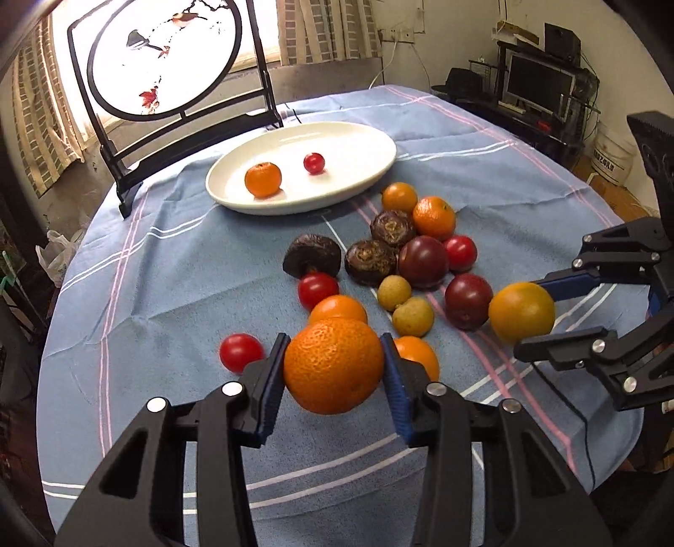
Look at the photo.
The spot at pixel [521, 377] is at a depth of 0.13 meters.
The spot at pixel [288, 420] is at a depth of 0.15 meters.
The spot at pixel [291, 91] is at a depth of 0.94 meters.
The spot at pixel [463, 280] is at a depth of 0.16 meters.
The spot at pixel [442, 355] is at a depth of 0.16 meters.
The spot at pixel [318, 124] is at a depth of 0.39 meters.
